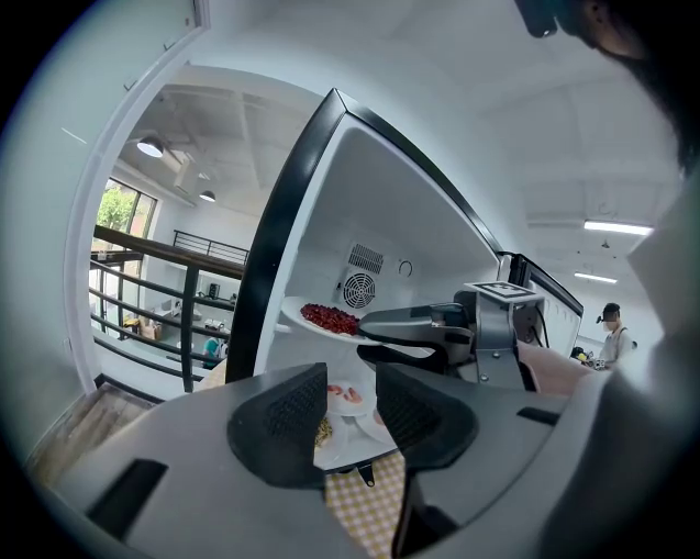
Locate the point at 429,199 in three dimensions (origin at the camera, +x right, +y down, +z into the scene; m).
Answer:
(0.097, -0.099, 0.181)

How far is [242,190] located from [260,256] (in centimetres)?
572.3

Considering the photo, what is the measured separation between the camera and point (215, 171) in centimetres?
333.0

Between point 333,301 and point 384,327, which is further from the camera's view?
point 333,301

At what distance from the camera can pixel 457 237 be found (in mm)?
245

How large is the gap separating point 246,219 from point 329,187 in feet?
19.052

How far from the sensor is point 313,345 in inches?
14.02

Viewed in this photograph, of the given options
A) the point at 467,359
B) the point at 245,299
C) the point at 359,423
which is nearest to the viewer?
the point at 245,299

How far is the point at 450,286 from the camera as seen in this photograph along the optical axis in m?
0.362

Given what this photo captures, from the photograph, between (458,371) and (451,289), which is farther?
(451,289)

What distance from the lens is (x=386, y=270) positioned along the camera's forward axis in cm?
41.0

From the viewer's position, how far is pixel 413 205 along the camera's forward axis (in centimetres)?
20.5

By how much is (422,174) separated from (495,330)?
0.546ft

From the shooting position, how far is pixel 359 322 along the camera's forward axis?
17.6 centimetres

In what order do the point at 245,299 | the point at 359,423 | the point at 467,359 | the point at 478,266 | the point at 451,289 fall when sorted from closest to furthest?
the point at 245,299, the point at 467,359, the point at 359,423, the point at 478,266, the point at 451,289

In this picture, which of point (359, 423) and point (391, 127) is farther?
point (359, 423)

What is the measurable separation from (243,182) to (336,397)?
5.720 m

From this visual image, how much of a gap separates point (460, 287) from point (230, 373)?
1.381ft

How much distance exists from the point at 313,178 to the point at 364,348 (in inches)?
6.57

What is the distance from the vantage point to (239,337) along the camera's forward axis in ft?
0.334

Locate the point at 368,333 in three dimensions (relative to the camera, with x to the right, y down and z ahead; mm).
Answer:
(19, 56, 166)

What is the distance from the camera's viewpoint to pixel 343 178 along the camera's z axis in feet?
0.595

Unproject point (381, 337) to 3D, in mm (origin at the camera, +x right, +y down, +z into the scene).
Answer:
(32, 59, 160)
